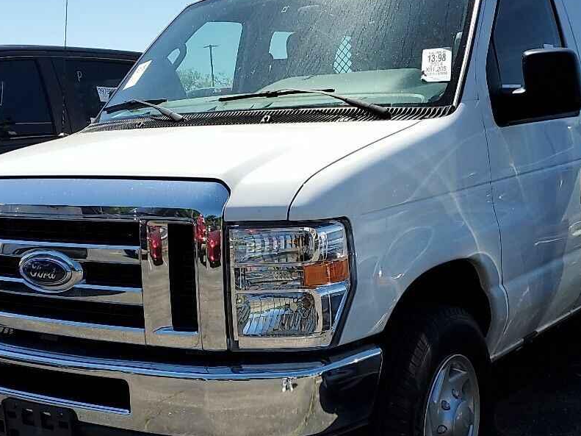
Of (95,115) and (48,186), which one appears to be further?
(95,115)

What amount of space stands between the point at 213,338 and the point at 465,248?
1091mm

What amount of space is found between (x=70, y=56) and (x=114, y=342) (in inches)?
148

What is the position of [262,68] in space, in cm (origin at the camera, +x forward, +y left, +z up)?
(406, 12, 65)

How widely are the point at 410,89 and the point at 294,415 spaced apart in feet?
4.81

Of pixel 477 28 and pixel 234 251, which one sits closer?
pixel 234 251

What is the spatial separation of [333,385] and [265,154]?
2.64ft

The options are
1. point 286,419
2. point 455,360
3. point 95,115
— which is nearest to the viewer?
point 286,419

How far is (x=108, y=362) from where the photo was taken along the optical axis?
294cm

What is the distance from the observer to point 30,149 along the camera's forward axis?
12.7 ft

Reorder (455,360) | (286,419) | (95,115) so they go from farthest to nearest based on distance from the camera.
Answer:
1. (95,115)
2. (455,360)
3. (286,419)

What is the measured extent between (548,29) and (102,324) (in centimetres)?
263

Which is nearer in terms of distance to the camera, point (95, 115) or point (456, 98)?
point (456, 98)

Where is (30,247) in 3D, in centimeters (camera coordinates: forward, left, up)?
(316, 89, -10)

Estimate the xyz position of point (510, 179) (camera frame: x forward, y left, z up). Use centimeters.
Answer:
(377, -90, 16)

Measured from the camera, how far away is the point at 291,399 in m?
2.72

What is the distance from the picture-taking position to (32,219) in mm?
3152

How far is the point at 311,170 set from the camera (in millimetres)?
2877

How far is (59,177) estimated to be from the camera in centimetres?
315

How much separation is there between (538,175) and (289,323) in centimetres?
170

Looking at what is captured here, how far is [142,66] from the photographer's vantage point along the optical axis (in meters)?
4.63

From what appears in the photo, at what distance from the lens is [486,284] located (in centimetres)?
361

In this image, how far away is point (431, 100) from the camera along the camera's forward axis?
11.6ft
